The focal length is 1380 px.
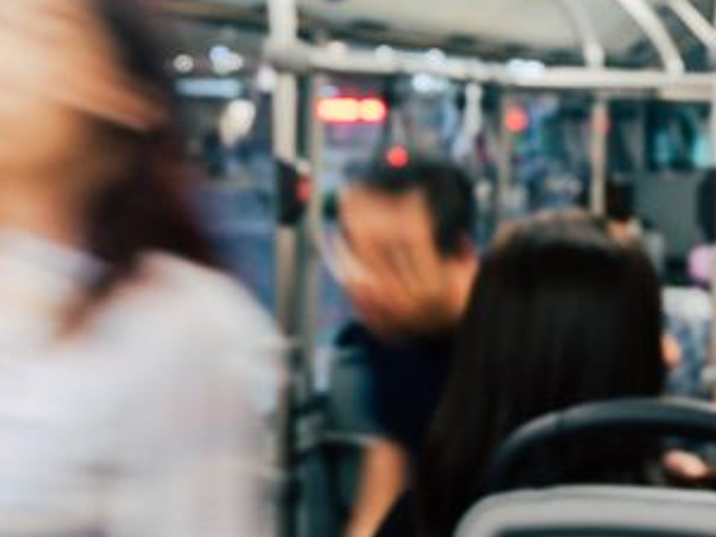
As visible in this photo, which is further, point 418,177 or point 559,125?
point 559,125

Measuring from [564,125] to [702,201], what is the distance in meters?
3.44

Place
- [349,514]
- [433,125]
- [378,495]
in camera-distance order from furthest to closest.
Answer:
[433,125] > [349,514] > [378,495]

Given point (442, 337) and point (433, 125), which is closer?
point (442, 337)

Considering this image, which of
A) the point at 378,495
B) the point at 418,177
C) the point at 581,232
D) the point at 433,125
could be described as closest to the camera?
the point at 581,232

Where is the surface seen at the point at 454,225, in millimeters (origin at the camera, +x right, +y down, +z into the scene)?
(226, -100, 3236)

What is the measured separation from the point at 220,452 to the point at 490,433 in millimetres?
975

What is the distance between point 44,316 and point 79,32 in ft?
0.90

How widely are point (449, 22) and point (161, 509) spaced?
7205mm

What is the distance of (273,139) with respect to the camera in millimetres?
3961

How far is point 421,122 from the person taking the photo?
5.59 meters

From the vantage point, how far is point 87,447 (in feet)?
4.28

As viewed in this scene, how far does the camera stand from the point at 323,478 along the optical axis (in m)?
4.53

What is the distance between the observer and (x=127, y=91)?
1.41 meters

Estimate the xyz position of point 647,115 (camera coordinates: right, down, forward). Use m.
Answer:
(1.78, -0.94, 8.37)

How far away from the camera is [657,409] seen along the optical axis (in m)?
1.69

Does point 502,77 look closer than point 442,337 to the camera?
No

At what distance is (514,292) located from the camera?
230cm

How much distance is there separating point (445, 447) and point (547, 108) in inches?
223

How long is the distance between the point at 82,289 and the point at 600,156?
3993mm

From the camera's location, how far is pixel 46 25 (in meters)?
1.38

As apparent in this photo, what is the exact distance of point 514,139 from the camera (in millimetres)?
5765

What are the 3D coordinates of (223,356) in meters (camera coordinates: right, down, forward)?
(-0.13, 0.08, 1.37)
